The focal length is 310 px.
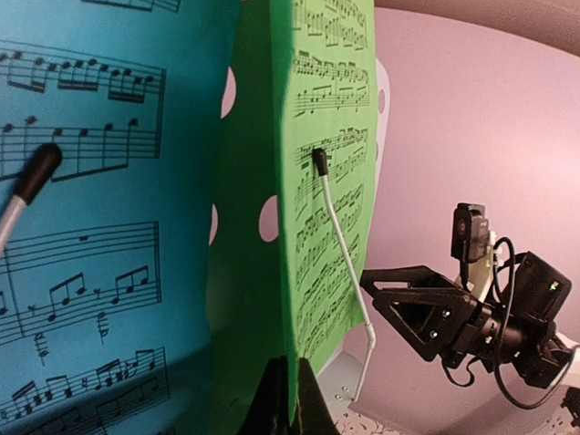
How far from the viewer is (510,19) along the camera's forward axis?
42.0 centimetres

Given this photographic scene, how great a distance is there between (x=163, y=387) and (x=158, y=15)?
0.358ft

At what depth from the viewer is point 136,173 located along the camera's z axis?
0.068 m

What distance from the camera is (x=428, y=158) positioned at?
0.578m

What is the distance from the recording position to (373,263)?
0.656m

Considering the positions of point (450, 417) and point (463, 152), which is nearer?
point (463, 152)

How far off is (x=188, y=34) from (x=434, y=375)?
0.782 metres

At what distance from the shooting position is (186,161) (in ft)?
0.264

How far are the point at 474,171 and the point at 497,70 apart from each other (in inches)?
8.52

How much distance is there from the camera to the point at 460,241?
0.858 ft

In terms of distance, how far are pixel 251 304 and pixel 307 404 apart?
0.048 meters

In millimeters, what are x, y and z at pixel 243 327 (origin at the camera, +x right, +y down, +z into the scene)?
(-17, 40, 108)

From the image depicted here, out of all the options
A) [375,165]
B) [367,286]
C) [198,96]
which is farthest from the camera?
[367,286]

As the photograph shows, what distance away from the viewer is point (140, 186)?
2.76 inches

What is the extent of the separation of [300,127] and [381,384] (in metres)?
0.743

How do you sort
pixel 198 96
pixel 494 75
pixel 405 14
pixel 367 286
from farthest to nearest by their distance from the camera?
pixel 405 14 → pixel 494 75 → pixel 367 286 → pixel 198 96

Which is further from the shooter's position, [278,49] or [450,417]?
[450,417]

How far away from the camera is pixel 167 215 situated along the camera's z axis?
0.258ft

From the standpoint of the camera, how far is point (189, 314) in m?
0.092

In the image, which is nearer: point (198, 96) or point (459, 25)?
point (198, 96)

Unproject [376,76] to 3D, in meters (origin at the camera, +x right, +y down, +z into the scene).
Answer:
(0.063, -0.102, 0.204)

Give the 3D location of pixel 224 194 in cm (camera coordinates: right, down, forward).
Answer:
(-2.0, -0.7, 9.6)

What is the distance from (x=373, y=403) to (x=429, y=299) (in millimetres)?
622
